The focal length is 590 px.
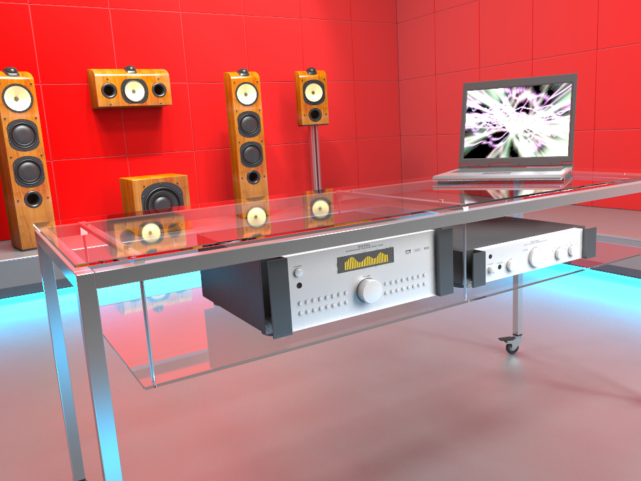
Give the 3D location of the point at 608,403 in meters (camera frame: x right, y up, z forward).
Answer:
(0.86, -0.49, 1.75)

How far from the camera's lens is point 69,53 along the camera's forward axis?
13.0ft

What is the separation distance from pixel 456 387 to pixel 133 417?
3.42 ft

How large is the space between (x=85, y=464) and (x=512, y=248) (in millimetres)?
1258

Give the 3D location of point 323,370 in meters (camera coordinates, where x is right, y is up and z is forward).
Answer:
(0.01, -0.47, 2.12)

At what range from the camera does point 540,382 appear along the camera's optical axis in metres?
1.92

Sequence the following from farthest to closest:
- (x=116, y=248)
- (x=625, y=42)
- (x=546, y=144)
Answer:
(x=625, y=42), (x=546, y=144), (x=116, y=248)

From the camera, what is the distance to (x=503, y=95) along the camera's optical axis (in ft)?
5.94

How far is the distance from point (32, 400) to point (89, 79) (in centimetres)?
263

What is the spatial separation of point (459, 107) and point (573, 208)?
137 centimetres

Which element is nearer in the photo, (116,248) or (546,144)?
(116,248)

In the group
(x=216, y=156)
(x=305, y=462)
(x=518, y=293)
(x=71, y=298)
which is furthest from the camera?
(x=216, y=156)

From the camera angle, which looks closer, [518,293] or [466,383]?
[466,383]

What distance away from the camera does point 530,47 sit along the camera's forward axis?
4119mm

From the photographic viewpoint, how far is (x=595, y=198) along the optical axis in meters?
1.42

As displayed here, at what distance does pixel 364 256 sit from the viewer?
1134 millimetres

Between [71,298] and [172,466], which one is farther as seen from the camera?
[71,298]

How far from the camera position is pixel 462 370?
6.72 ft

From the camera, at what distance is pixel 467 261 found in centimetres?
131

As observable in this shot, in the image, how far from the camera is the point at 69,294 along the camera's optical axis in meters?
3.42

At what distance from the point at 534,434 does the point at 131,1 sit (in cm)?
385

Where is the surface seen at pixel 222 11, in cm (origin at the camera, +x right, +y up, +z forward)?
(-74, 173, 446)

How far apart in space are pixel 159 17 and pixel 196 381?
3080 millimetres
